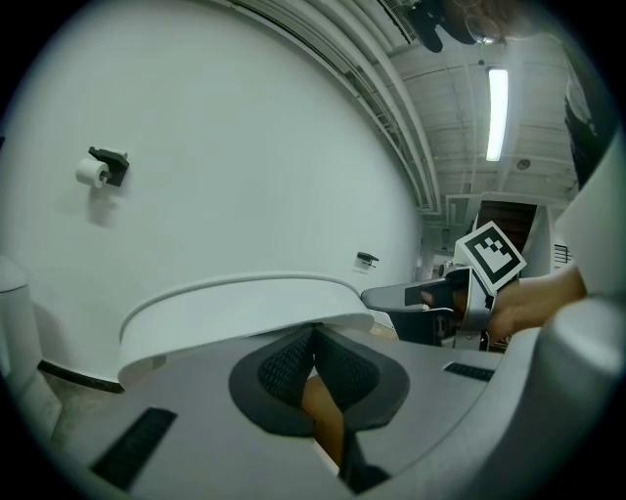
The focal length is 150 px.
What's the depth to the spot at 435,247? Measure in cm. Digits only.

367.0

What's the depth to the spot at 387,303? Measure in cm. Digits only.

15.8

What's the depth to the spot at 416,287? Measure in cm. Digits only.

14.0

